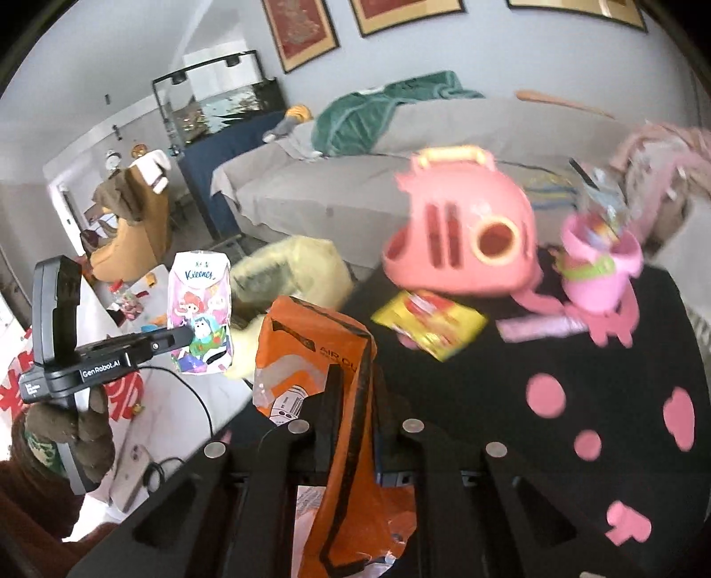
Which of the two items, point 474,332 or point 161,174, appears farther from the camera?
point 161,174

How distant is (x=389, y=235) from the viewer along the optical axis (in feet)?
2.685

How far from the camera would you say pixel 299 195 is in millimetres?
1121

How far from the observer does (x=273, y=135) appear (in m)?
1.731

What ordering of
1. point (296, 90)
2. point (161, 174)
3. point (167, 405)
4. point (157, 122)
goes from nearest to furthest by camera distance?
point (167, 405) → point (161, 174) → point (296, 90) → point (157, 122)

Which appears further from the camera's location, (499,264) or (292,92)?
(292,92)

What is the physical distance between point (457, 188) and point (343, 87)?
1.793 m

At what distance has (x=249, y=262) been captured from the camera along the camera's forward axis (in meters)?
0.488

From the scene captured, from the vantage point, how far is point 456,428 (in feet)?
0.675

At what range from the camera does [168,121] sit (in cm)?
140.9

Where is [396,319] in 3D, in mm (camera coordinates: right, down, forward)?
(49, 20, 315)

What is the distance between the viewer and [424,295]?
1.056 ft

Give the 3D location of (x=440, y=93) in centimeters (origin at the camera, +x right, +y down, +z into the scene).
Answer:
(41.2, -99.0, 97.3)

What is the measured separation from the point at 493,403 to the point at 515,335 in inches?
3.31

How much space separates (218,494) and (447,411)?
0.213 m

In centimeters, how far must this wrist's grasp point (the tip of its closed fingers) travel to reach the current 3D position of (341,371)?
2.0

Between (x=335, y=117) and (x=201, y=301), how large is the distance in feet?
5.258

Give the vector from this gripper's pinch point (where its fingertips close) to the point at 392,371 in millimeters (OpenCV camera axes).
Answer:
(38, 35, 146)

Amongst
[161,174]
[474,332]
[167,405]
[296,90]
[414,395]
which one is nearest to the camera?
[414,395]

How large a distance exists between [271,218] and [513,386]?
1.407 metres

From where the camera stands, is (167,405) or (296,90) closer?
(167,405)

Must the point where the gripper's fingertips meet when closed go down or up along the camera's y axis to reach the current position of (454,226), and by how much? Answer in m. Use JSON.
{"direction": "up", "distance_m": 0.116}

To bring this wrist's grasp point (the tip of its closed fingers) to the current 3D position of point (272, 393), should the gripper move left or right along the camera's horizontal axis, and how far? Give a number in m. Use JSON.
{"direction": "left", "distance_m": 0.046}

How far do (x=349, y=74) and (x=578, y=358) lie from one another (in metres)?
1.934

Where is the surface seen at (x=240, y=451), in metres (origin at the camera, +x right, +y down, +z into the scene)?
(-0.035, 0.047, 0.071)

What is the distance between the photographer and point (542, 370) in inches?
8.52

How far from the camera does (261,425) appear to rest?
252mm
